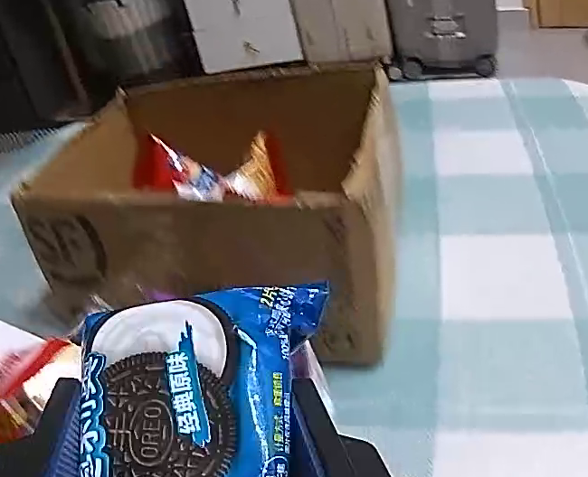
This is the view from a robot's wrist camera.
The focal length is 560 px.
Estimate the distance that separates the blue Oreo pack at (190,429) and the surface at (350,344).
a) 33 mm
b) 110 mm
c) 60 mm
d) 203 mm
d
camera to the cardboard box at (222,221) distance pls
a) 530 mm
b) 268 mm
b
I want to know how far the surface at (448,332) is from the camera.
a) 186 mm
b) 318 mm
b
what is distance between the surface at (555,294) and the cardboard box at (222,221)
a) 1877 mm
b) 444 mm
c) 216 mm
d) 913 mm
c
